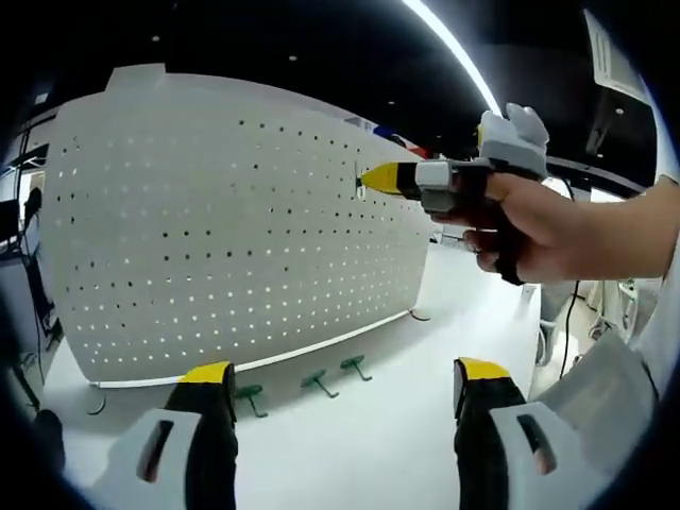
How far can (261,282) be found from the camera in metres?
0.276

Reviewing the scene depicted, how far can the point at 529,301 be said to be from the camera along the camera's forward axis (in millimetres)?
679

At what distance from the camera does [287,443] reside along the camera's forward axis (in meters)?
0.180

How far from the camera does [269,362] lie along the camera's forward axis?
1.022 feet

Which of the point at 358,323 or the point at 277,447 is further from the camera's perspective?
the point at 358,323

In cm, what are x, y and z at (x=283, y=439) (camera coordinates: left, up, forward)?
(6.7, -20.0, 18.5)

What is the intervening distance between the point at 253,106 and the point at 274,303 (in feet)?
0.841

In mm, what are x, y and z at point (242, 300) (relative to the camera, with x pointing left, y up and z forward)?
(128, -52, 264)

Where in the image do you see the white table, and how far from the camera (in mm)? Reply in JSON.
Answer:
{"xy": [351, 446], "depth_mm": 187}

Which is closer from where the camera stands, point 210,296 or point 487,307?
point 210,296

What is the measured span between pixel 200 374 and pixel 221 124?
0.784ft

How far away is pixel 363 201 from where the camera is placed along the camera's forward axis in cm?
35.3

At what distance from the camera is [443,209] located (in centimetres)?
18.2

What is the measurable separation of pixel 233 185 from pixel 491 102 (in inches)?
120.69

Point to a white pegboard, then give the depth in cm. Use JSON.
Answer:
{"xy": [213, 213], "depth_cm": 21.4}

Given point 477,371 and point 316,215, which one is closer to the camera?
point 477,371

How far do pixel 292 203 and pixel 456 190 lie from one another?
0.194 m

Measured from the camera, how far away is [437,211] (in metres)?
0.208

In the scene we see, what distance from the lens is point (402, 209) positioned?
42.2 centimetres
